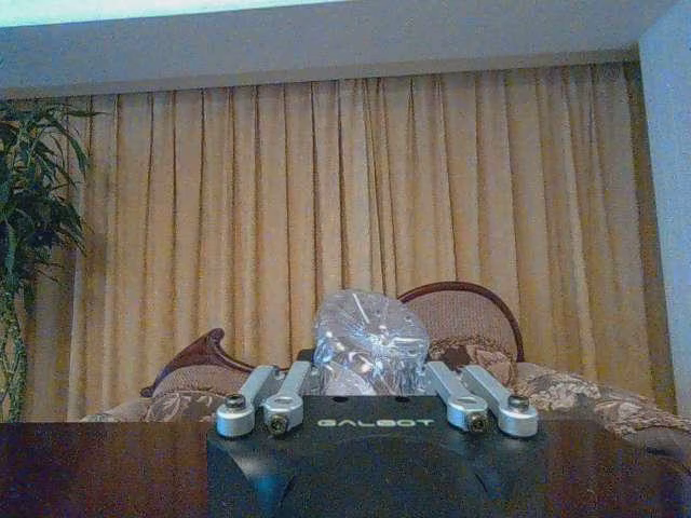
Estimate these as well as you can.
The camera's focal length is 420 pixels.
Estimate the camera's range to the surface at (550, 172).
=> about 2.46 meters
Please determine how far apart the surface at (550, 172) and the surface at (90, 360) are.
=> about 2.95 meters
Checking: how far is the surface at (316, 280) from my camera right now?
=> about 2.47 meters
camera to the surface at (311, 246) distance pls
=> about 2.47 meters
